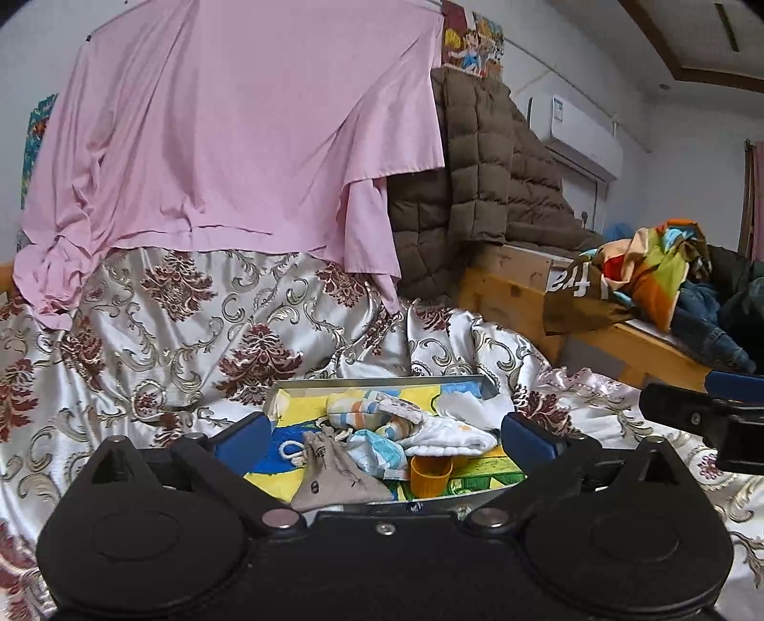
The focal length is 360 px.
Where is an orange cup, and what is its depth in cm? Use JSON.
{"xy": [429, 475], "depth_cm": 39.9}
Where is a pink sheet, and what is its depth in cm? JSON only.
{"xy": [238, 133], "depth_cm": 86.1}
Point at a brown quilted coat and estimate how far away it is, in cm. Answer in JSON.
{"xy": [482, 182], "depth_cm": 73.7}
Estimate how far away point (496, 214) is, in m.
0.730
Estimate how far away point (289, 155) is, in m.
0.962
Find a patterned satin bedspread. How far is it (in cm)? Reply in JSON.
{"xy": [191, 314], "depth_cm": 59.8}
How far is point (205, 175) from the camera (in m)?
0.827
